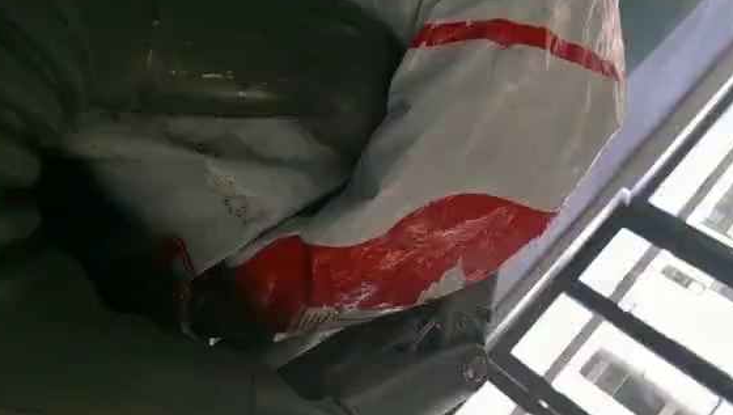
[request] camera to the spot at pixel (702, 249) distance pls
[reply] 9.3 feet
[request] If you stretched a string from the spot at pixel (636, 174) straight to the spot at pixel (702, 249), how long would it be?
[reply] 1.7 feet
[request] What's the as-the-crow-flies distance from the spot at pixel (631, 195) to the spot at pixel (549, 282)?
[reply] 2.3 feet
[request] What distance separates the spot at pixel (636, 174) from the camera?
[reply] 9.7 feet
[request] How much distance separates the camera from the spot at pixel (630, 244)?
[reply] 10.0 feet
[request] Range to the spot at pixel (515, 356)?
[reply] 9.5 feet
